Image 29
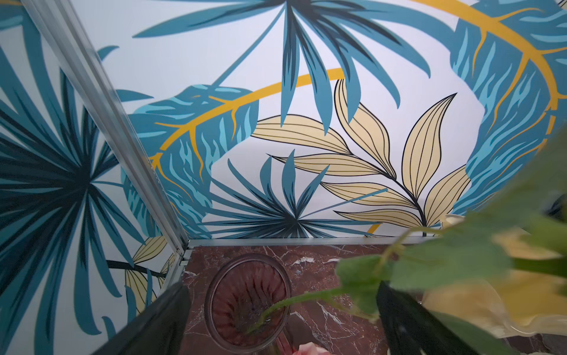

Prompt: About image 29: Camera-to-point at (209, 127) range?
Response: 36.4 cm.

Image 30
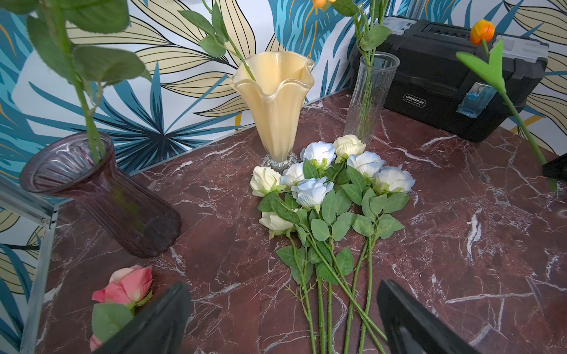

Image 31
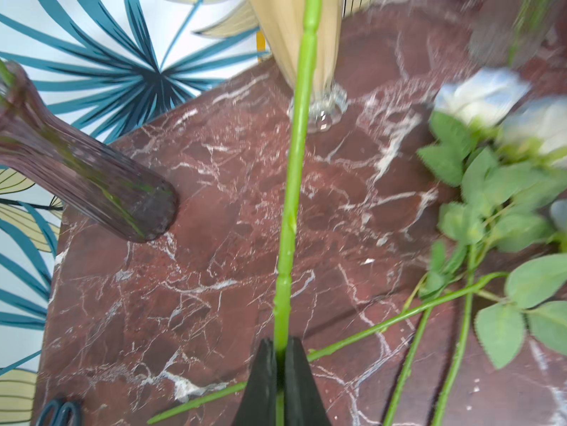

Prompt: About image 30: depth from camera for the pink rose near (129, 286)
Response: 31.2 cm.

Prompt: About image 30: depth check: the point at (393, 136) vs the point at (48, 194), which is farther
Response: The point at (393, 136).

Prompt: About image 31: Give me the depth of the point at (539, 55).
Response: 31.9 cm.

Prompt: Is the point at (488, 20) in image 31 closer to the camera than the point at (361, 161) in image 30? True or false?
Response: True.

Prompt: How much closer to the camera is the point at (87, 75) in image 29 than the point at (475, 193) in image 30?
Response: 15.7 cm.

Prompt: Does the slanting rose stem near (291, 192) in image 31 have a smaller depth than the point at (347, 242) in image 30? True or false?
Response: True.

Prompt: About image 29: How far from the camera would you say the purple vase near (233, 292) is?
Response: 24.8 cm.

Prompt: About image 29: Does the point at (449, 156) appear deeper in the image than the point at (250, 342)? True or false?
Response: True.

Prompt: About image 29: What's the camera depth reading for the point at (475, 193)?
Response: 46.5 cm.

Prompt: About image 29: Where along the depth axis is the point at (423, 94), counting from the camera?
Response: 33.5 cm.

